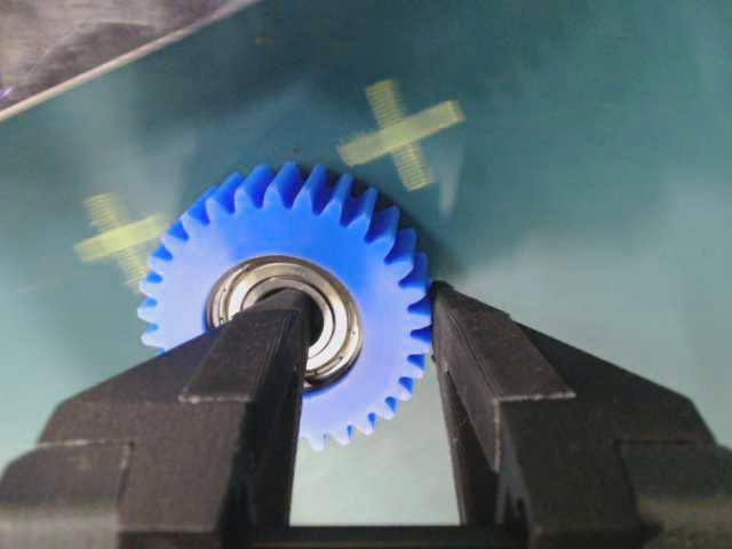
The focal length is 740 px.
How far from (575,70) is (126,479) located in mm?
127

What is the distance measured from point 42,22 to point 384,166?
0.077 meters

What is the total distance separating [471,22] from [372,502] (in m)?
0.136

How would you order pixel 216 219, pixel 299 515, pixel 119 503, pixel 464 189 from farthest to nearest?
pixel 299 515 > pixel 464 189 > pixel 216 219 > pixel 119 503

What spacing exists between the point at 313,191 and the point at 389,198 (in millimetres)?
29

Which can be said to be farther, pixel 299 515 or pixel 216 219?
pixel 299 515

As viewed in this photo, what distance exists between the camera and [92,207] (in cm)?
18.4

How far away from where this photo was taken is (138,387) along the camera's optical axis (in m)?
0.097

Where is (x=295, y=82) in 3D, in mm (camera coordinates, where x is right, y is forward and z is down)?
(-15, 166, -45)

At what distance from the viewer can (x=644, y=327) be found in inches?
7.34

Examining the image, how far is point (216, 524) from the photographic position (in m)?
0.078

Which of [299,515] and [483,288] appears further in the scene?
[299,515]

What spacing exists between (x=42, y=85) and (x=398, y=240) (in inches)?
3.13

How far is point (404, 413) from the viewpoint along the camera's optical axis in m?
0.203

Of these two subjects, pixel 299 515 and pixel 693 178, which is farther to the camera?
pixel 299 515

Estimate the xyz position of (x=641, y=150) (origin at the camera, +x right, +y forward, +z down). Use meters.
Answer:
(0.063, 0.167, -0.030)

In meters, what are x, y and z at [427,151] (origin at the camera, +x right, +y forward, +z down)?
(0.015, 0.171, -0.031)

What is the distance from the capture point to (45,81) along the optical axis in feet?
0.490

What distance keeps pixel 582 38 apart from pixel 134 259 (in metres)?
0.118

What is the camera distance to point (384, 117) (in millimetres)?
168

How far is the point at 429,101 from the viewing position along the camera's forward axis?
0.166 m

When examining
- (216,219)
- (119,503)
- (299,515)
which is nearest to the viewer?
(119,503)

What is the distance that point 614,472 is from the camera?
3.04 inches
